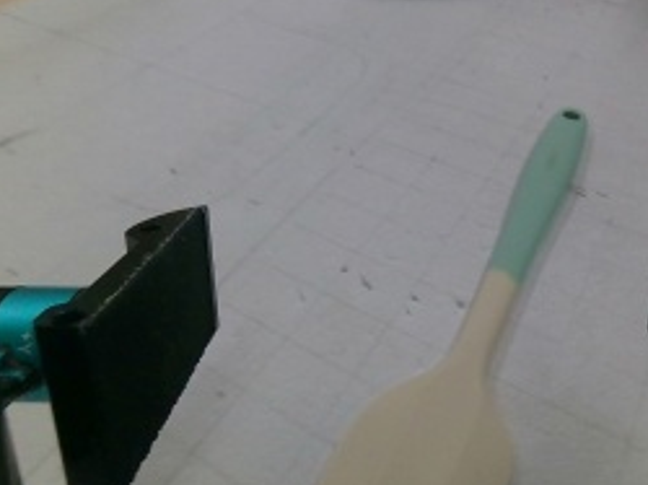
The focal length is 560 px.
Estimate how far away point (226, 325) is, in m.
0.168
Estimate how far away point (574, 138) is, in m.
0.239
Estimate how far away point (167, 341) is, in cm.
8.4
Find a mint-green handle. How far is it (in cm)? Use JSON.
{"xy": [550, 162], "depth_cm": 22.8}
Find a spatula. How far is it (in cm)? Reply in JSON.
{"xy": [418, 468], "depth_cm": 13.9}
